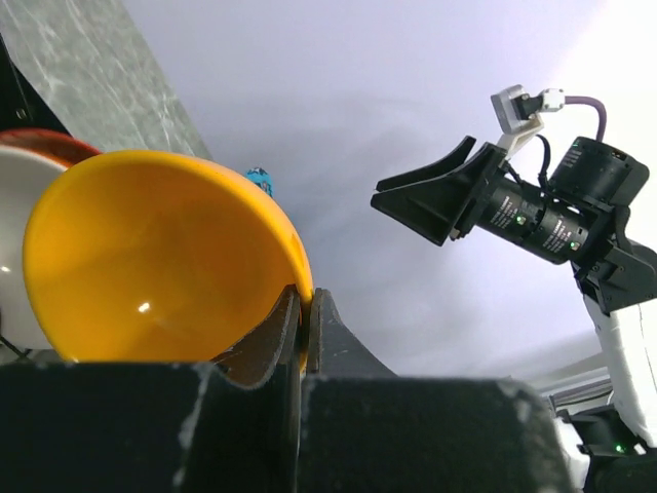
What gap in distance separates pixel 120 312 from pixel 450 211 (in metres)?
0.295

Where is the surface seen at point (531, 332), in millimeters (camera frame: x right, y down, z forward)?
(401, 163, 785)

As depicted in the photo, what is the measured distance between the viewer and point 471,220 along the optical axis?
1.273ft

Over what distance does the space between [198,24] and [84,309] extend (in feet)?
1.930

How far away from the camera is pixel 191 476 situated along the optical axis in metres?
0.035

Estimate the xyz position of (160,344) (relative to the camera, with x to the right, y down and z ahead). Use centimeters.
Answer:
(-7.4, 4.2, 17.7)

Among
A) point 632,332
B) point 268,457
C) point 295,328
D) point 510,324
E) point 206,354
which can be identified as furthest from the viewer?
point 510,324

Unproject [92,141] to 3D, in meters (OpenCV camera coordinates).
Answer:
(-0.236, -0.109, 0.402)

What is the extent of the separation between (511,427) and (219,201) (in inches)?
5.83

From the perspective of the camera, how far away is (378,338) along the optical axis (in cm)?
81.0

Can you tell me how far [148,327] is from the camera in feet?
0.585

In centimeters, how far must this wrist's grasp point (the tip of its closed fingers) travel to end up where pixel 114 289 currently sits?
8.7

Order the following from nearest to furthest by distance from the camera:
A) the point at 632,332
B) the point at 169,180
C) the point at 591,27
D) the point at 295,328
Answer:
1. the point at 295,328
2. the point at 169,180
3. the point at 632,332
4. the point at 591,27

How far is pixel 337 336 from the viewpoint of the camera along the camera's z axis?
0.315 feet

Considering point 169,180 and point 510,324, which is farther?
point 510,324

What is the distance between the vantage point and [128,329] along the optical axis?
173 millimetres

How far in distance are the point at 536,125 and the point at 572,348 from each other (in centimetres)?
59.9

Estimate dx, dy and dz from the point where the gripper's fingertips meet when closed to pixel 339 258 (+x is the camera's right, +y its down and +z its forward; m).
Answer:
(0.029, -0.001, 0.597)

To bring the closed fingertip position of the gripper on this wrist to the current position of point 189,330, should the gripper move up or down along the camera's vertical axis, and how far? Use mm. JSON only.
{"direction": "down", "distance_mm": 19}

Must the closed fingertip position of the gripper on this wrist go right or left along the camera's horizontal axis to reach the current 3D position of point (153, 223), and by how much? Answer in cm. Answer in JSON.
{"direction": "left", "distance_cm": 6.7}

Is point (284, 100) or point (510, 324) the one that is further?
point (510, 324)

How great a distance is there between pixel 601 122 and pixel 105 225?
47.9 centimetres

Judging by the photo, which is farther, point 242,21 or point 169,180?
point 242,21

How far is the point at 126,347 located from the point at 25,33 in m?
0.377

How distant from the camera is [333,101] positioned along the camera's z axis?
2.104 feet

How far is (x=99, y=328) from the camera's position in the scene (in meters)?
0.165

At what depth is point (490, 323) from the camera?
78.2 cm
